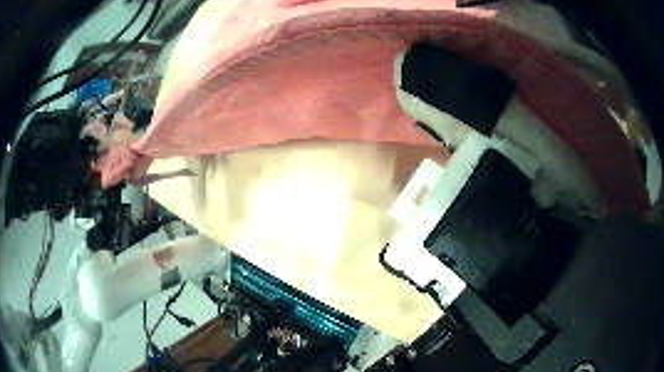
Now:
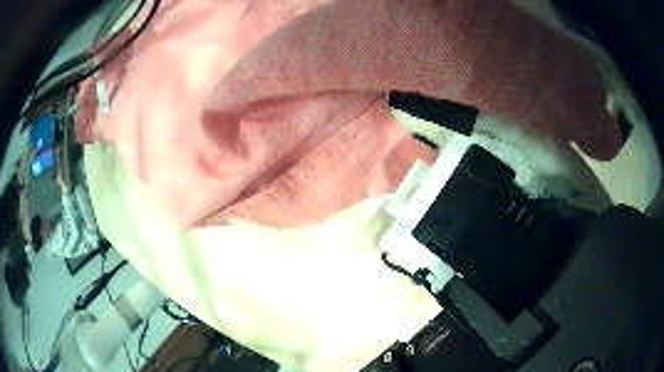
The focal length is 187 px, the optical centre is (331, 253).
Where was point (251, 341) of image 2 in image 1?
[360, 292]
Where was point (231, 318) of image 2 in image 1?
[347, 253]
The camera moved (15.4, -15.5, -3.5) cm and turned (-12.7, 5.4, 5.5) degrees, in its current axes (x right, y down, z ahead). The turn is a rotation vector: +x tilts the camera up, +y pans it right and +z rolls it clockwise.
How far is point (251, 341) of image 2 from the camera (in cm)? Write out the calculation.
Same point in image 1: (360, 292)
Lens distortion: too large to triangulate
Depth ≈ 28.7 cm
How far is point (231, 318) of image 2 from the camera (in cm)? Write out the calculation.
Same point in image 1: (347, 253)
Lens distortion: too large to triangulate
Depth ≈ 26.5 cm
